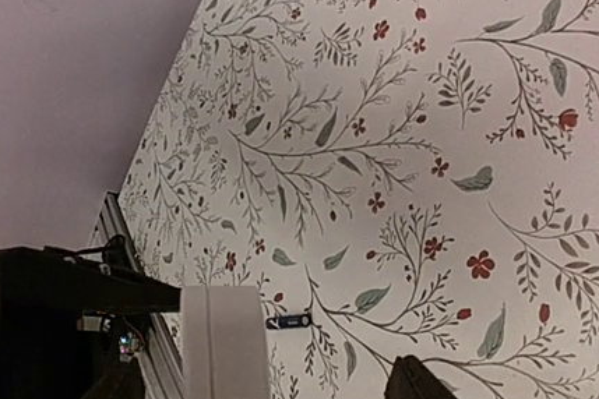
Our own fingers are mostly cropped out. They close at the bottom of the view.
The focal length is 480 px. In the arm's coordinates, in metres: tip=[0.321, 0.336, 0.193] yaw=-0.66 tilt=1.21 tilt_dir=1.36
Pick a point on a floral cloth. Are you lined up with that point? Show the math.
Floral cloth: at (425, 130)
Spot straight below the gripper: (541, 364)
Gap right in the picture ~ -0.040 m
Gap up in the picture ~ 0.160 m
Picture right, in the arm's axes = (cos(yaw), sin(yaw)) = (cos(-0.66), sin(-0.66)) = (0.790, -0.613)
Picture up, in the arm's axes = (-sin(yaw), cos(yaw)) = (0.613, 0.790)
Move = gap right * picture right + gap up * picture up = -0.040 * (0.790, -0.613) + 0.160 * (0.613, 0.790) = (0.066, 0.151) m
New position = tip + move = (0.321, 0.336) + (0.066, 0.151) = (0.387, 0.487) m
Length of the move = sqrt(0.066**2 + 0.151**2) = 0.165 m
Lined up (within 0.02 m)? 0.165 >= 0.02, so no
